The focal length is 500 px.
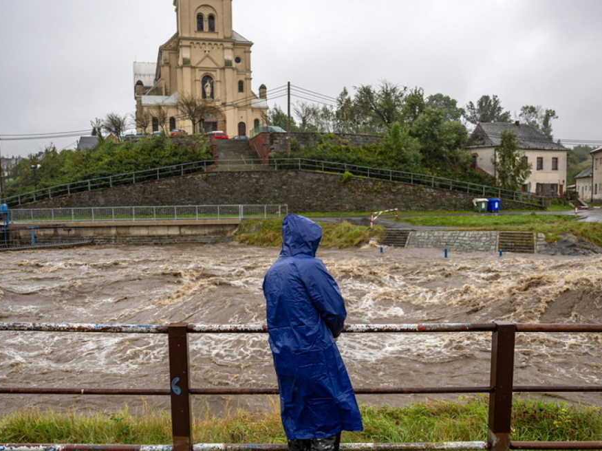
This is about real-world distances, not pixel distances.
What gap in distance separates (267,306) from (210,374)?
7780 millimetres

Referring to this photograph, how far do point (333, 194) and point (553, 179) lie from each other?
25828 mm

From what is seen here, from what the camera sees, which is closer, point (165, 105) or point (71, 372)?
point (71, 372)

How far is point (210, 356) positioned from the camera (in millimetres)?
11175

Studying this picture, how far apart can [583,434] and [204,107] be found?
5309cm

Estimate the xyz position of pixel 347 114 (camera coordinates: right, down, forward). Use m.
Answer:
(5.64, -13.34, 59.41)

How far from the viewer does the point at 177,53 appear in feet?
198

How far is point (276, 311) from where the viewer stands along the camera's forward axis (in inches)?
118

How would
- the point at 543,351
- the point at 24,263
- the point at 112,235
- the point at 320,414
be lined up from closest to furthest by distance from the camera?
the point at 320,414, the point at 543,351, the point at 24,263, the point at 112,235

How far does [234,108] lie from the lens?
2307 inches

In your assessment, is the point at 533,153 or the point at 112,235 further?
the point at 533,153

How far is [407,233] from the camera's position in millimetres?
27177

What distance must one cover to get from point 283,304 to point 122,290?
16.9 m

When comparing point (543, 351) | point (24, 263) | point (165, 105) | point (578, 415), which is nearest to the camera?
point (578, 415)

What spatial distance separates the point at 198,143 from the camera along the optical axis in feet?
145

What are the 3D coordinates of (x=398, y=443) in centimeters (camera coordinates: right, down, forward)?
(66, 148, 333)

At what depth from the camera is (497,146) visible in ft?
142

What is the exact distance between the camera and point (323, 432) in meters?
2.92

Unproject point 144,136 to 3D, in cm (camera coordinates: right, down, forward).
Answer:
(-1491, -853, 4813)

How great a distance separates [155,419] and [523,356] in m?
8.31

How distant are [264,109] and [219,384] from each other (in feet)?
176

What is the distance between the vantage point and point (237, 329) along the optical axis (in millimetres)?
3305

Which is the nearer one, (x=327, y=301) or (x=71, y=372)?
(x=327, y=301)
